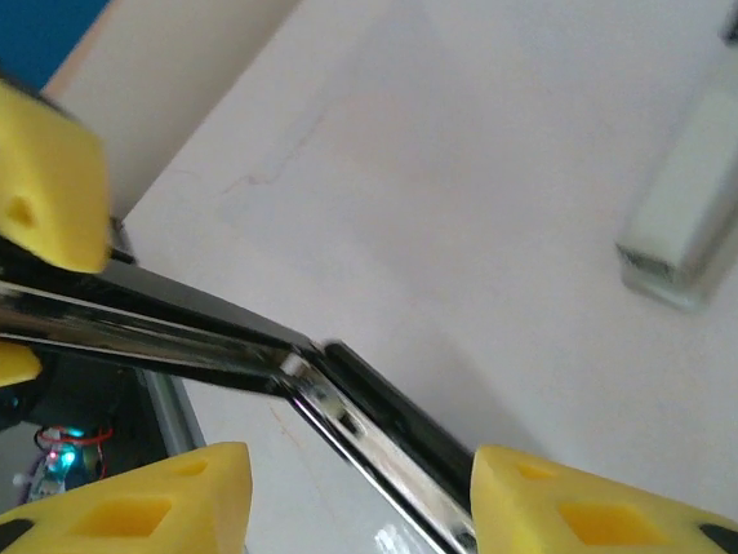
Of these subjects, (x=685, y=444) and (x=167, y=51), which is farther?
(x=167, y=51)

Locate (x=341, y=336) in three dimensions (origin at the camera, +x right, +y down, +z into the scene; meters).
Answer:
(-0.016, 0.035, 0.297)

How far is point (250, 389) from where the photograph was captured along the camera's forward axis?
18.0cm

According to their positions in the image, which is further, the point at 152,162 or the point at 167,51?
the point at 152,162

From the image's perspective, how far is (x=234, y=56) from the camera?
0.619 metres

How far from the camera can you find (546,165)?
268 millimetres

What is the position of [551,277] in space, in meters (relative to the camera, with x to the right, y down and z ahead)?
(0.085, 0.000, 0.238)

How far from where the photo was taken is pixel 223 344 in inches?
6.34

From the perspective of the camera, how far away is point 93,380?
363 mm

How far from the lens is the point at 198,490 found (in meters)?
0.070

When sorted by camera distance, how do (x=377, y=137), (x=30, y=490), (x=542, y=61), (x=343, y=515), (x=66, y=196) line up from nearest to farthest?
1. (x=66, y=196)
2. (x=343, y=515)
3. (x=542, y=61)
4. (x=377, y=137)
5. (x=30, y=490)

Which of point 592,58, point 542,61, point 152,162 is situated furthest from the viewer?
point 152,162

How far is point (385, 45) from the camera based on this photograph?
1.367 feet

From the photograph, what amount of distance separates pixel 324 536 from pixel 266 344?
0.124 meters

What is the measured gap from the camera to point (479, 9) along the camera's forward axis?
0.365 metres

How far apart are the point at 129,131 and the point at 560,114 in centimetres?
51.2

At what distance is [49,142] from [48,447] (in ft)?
1.249

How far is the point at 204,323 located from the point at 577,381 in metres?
0.150

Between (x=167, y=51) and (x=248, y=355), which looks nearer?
(x=248, y=355)

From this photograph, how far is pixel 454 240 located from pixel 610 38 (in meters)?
0.141

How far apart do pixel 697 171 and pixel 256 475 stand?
0.845 feet

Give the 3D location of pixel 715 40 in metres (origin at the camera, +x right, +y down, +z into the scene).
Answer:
(0.164, -0.112, 0.245)

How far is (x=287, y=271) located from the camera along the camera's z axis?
355mm
